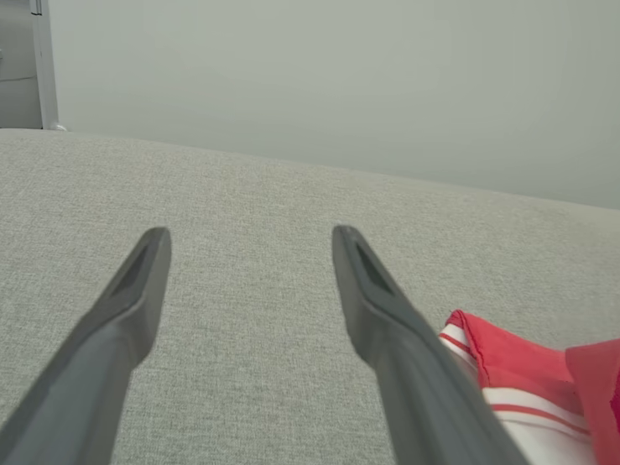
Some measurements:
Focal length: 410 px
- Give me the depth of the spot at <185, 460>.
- Around 0.19 m
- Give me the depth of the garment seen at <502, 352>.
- Around 0.27 m
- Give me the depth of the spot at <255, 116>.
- Around 0.68 m
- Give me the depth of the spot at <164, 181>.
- Around 0.37 m
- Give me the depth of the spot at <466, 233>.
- Around 0.42 m
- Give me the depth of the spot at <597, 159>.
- Around 0.80 m
